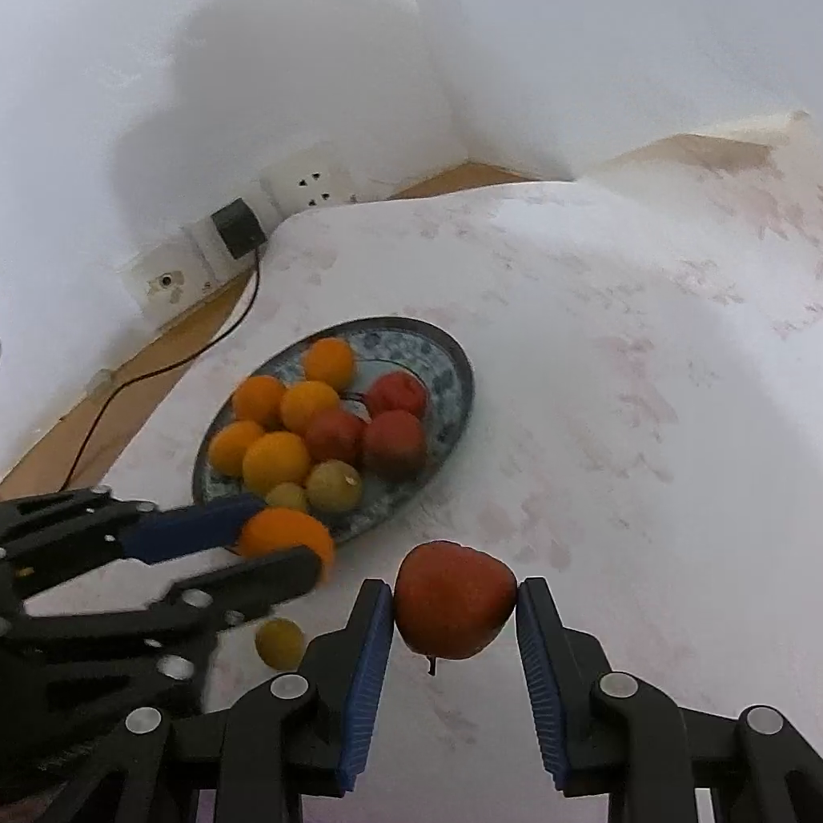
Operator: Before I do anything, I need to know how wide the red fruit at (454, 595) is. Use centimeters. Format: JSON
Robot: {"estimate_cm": 2.8}
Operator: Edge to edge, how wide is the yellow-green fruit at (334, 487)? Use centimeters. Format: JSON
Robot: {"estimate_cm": 2.7}
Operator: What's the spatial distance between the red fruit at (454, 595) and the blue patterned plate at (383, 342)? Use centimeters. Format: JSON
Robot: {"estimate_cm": 23.2}
